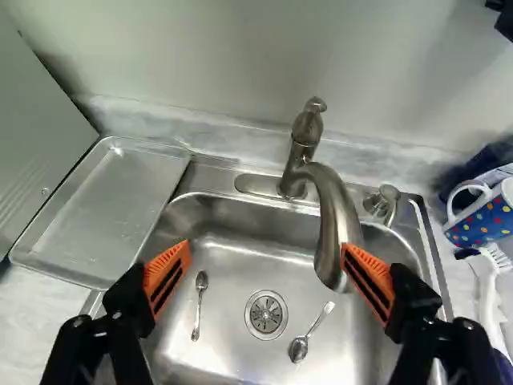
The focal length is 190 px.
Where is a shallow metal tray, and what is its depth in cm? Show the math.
Position in the image: (106, 210)
Opposite edges: (56, 276), (157, 143)
Size in pixels = √((157 − 56)² + (276 − 143)²) = 167 px
True size ≈ 32.7 cm
Distance from the camera = focal length × true size / size in pixels = 190 × 32.7 / 167 = 37.2 cm
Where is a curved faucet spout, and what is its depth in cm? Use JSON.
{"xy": [335, 228], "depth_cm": 18.8}
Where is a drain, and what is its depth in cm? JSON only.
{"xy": [266, 314], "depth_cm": 51.3}
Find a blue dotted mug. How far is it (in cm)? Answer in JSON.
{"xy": [484, 215], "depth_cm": 32.4}
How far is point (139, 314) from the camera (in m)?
0.111
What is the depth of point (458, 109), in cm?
33.0
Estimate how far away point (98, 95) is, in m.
0.437
